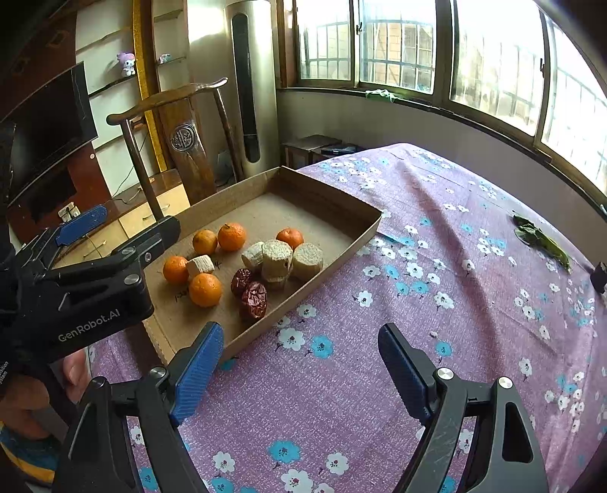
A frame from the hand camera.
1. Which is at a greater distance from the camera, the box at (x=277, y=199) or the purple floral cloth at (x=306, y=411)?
The box
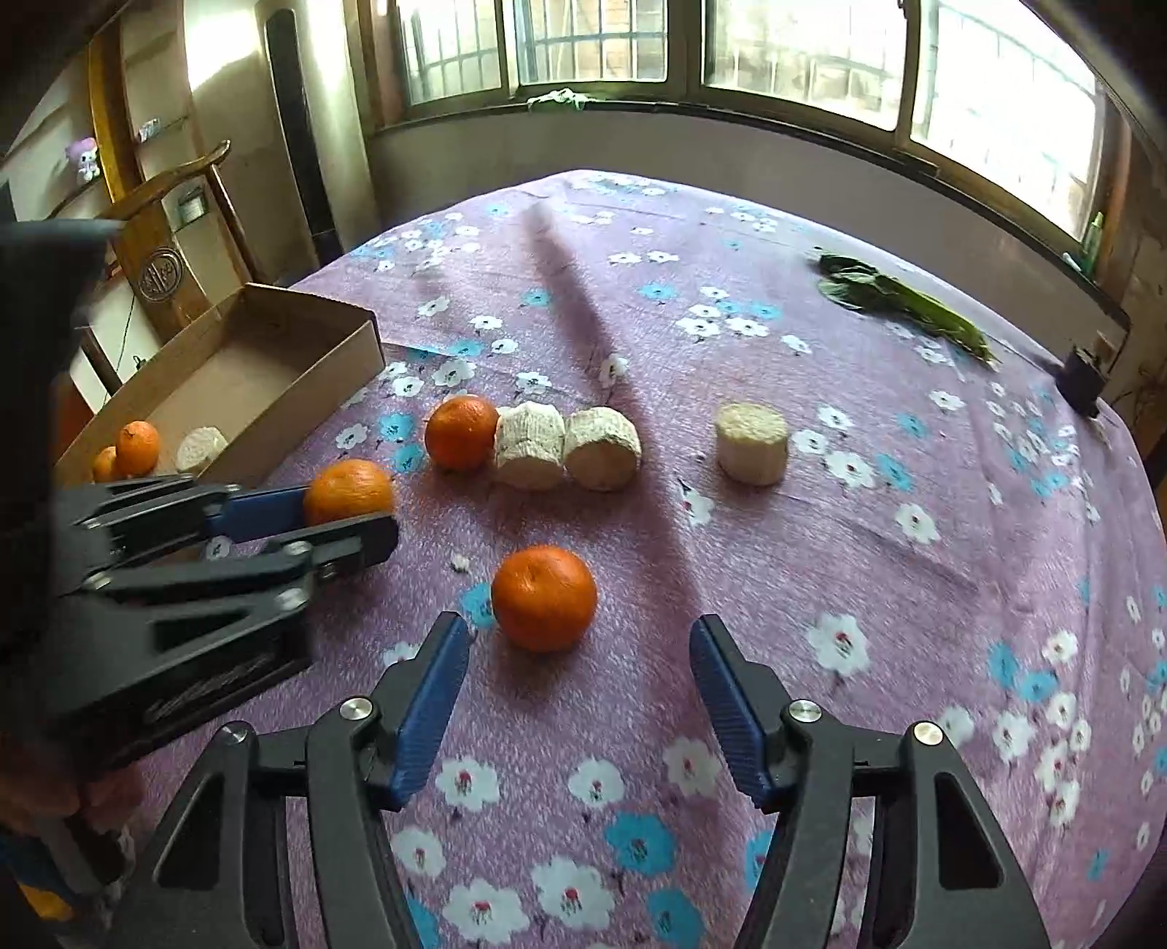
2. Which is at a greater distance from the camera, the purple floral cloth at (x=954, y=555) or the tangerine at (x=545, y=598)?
The purple floral cloth
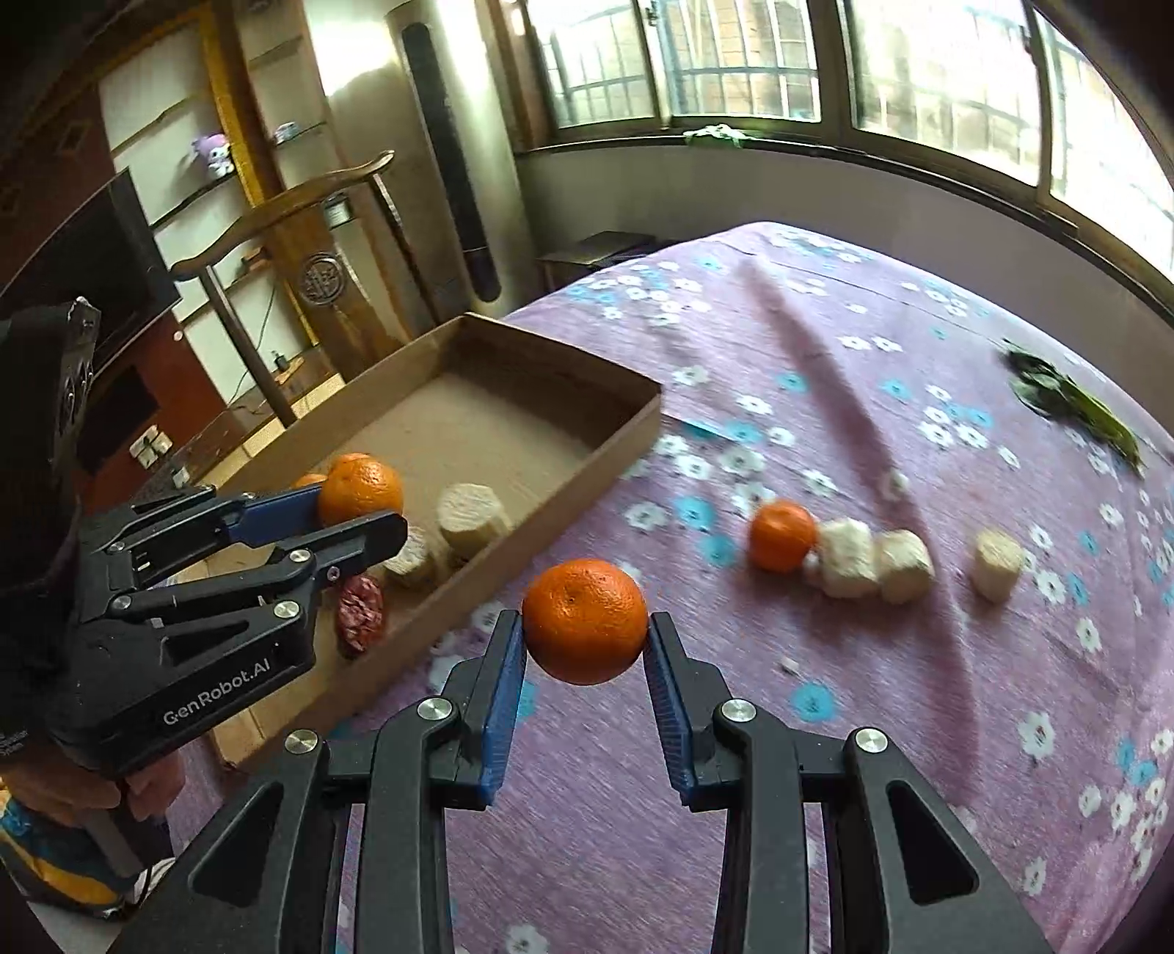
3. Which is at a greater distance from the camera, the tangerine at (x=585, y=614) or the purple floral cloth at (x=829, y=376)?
The purple floral cloth
